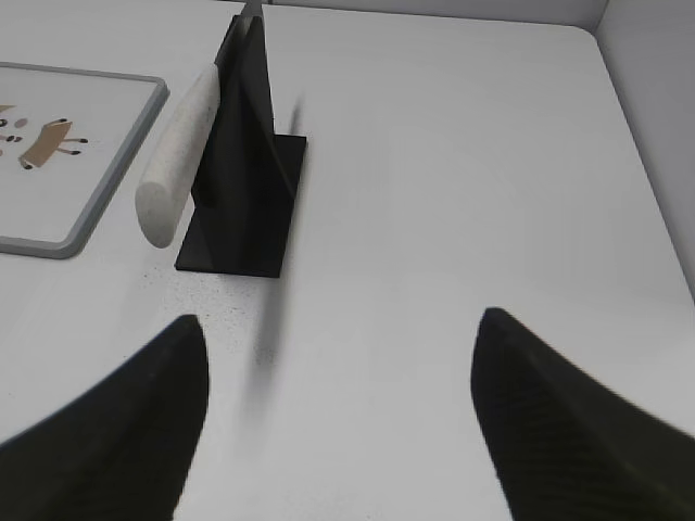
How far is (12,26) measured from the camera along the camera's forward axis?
23.51 inches

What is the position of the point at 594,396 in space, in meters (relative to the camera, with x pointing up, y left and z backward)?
(-0.024, -0.037, -0.081)

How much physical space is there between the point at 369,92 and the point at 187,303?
287 mm

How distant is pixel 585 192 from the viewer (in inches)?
18.16

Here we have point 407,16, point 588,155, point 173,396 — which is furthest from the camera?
point 407,16

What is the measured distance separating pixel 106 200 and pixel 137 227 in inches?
1.62

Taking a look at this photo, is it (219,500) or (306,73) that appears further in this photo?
(306,73)

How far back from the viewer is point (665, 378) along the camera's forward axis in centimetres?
35.7

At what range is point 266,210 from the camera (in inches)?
17.09

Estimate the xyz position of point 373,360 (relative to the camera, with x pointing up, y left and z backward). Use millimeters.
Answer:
(-81, -16, -359)

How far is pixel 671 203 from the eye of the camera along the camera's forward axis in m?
0.451

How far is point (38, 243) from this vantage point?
402mm

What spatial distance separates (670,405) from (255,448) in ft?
0.868

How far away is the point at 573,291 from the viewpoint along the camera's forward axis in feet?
1.304

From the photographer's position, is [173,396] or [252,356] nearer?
[173,396]

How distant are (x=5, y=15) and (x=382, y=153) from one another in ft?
1.554

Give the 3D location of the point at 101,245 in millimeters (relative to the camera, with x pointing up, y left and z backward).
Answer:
(-4, 191, -414)

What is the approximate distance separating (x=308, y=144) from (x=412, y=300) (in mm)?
187

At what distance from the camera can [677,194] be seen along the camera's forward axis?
1.471 ft

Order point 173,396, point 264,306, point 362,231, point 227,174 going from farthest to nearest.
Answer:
1. point 362,231
2. point 264,306
3. point 227,174
4. point 173,396

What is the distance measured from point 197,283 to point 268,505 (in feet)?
0.533

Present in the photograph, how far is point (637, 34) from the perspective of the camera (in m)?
0.543

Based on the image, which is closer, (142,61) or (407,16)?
(142,61)
